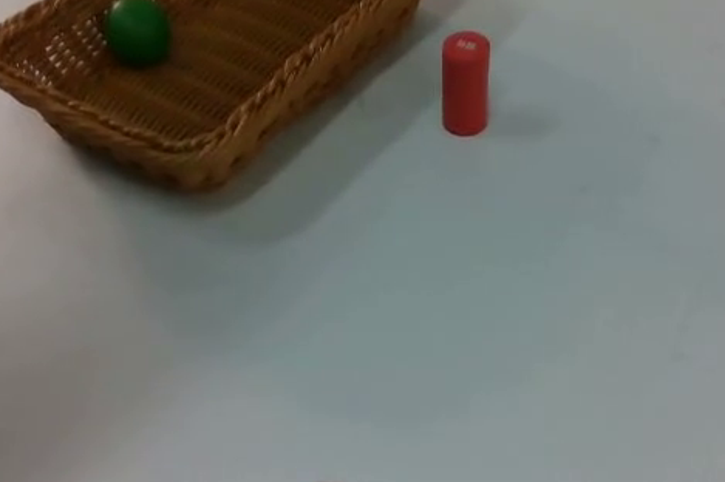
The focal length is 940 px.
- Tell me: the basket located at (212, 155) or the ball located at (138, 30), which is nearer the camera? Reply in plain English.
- The basket is closest.
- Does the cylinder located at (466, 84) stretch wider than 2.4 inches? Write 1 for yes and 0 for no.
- 0
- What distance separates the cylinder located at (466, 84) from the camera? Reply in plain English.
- 22.9 inches or so.
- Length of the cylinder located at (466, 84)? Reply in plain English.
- Probably 2.6 inches.
